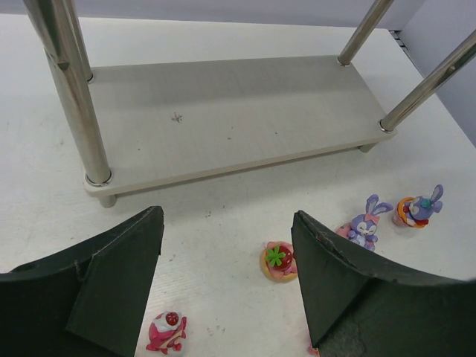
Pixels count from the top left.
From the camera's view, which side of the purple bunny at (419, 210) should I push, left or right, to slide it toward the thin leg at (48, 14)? Right.
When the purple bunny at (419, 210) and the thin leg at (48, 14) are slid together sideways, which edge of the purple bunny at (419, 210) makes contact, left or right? Left.
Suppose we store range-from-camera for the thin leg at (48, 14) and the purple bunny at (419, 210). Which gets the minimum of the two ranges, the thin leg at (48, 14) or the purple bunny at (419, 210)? The thin leg.
